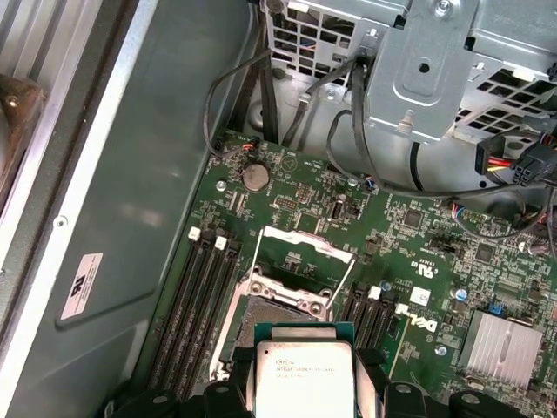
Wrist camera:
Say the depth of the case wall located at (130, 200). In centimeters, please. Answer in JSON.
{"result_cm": 17.5}
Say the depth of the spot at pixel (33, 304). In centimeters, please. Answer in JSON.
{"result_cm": 11.5}
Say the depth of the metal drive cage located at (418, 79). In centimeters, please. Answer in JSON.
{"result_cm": 18.3}
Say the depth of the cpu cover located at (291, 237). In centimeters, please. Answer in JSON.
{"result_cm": 26.1}
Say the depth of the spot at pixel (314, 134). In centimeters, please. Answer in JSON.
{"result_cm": 28.2}
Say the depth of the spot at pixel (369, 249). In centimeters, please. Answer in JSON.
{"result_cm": 25.9}
